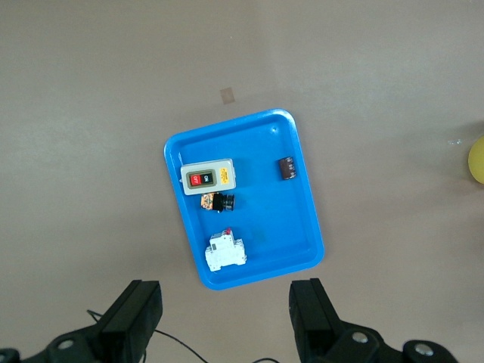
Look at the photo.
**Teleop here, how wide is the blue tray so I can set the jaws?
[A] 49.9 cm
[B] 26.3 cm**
[B] 26.3 cm

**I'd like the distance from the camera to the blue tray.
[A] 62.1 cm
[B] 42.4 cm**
[A] 62.1 cm

